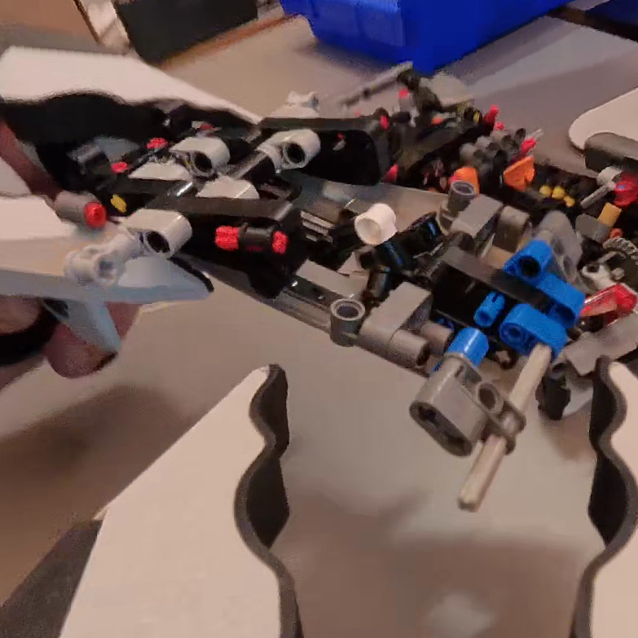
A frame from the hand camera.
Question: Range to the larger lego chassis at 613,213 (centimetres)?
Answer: 27.2 cm

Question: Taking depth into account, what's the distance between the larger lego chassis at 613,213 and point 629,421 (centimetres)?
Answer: 19.6 cm

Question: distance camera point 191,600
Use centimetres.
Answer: 7.6 cm

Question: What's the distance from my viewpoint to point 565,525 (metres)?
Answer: 0.202 m

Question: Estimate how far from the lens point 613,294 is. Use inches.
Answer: 8.1 in

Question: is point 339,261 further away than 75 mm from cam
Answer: yes

